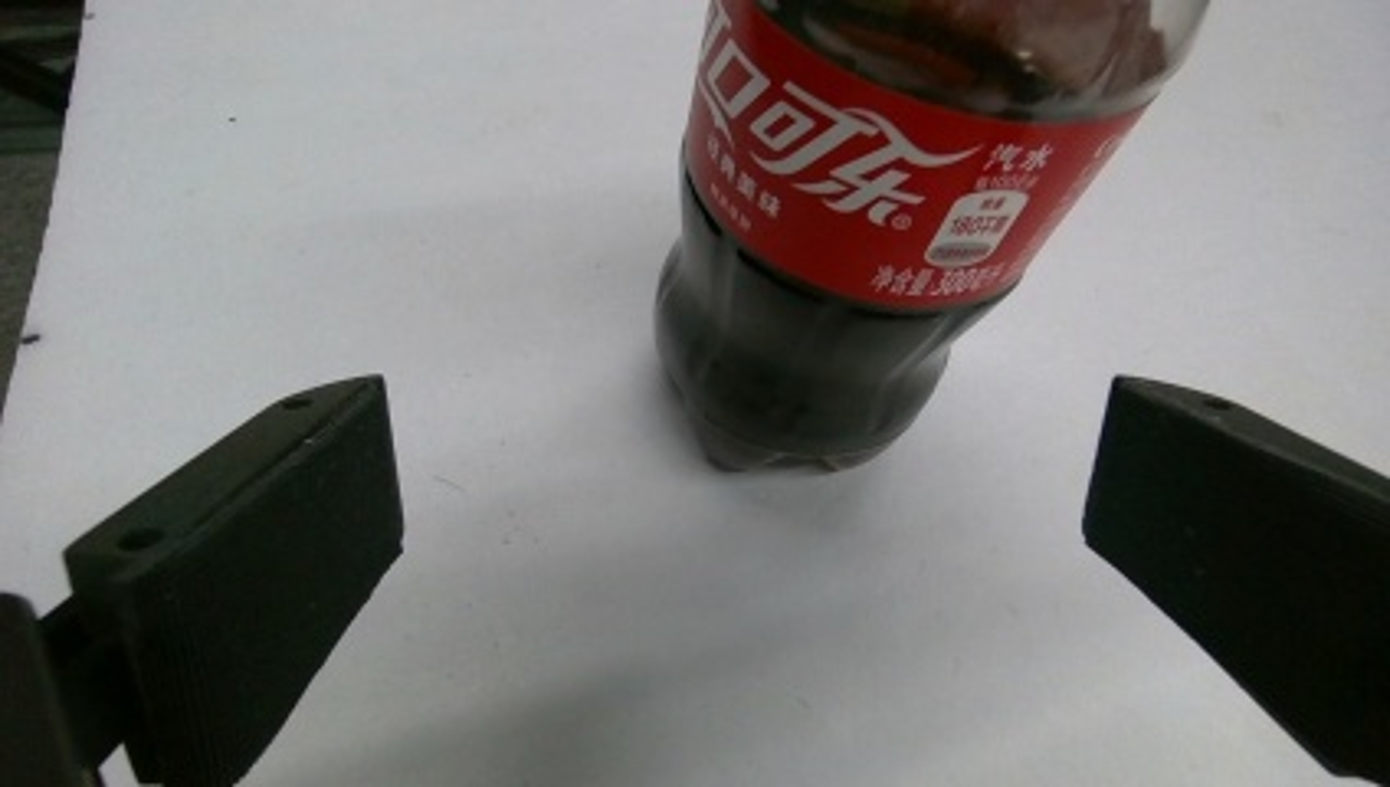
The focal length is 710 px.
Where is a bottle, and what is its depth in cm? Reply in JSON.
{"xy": [909, 122], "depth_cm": 8.2}
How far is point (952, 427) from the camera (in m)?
0.177
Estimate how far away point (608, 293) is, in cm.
18.4
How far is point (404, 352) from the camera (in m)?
0.165
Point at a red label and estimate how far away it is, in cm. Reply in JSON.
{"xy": [890, 195], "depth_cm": 9.1}
